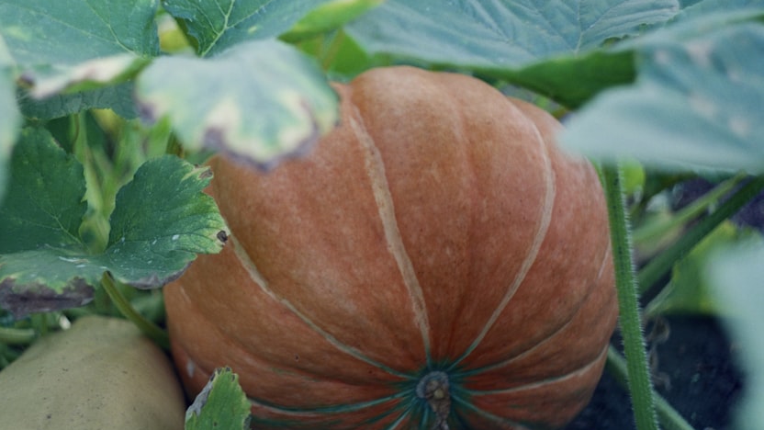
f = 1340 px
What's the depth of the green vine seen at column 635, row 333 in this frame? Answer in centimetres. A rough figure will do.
89
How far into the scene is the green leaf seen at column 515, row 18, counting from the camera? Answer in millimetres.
883
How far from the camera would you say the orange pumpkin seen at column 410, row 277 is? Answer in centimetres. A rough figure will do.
91
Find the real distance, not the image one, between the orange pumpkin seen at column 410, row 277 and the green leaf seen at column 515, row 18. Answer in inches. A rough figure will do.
7
